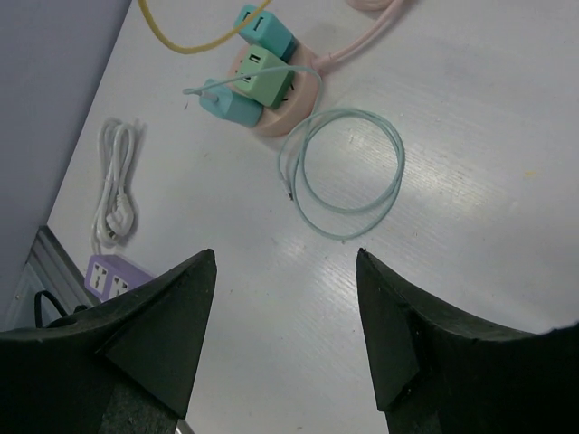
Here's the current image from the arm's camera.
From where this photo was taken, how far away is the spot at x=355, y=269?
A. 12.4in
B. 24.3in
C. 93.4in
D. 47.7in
A. 12.4in
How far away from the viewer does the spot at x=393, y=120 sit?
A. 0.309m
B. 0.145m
A. 0.309m
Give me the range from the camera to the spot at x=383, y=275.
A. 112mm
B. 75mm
A. 112mm
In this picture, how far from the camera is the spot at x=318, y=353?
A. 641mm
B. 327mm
B. 327mm
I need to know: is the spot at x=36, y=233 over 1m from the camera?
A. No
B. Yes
A. No
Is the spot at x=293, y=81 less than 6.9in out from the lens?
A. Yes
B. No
B. No
